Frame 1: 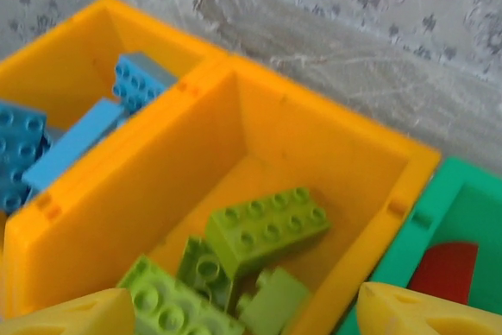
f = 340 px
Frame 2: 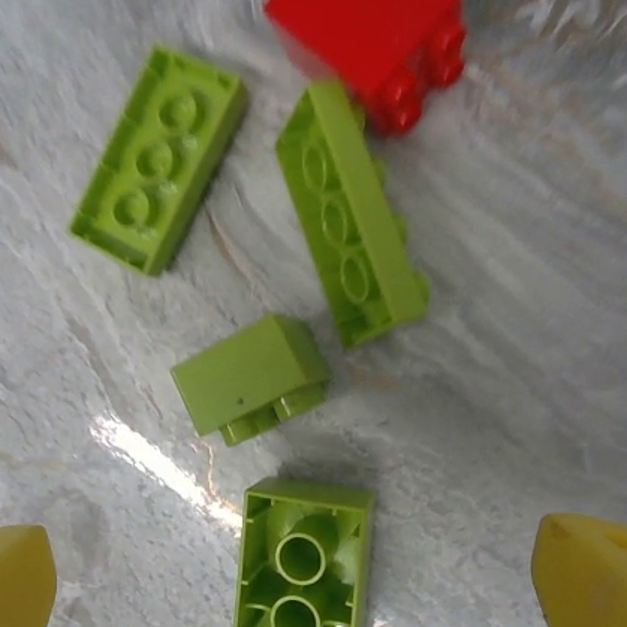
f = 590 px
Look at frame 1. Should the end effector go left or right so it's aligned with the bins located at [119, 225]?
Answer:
left
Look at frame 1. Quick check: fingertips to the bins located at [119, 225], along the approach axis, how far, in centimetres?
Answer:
7.8 centimetres
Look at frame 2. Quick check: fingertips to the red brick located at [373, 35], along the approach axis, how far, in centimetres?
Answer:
8.6 centimetres
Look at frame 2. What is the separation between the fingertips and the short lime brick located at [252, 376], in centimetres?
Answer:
5.6 centimetres
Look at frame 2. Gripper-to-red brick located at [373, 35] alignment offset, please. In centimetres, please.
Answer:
right: 2.0 centimetres / up: 7.6 centimetres
